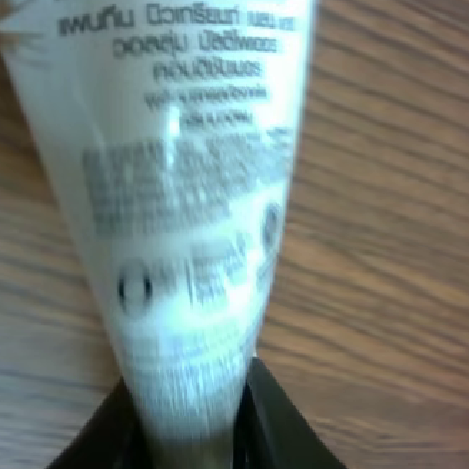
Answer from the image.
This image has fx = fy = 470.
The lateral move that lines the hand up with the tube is 0.6 cm left.
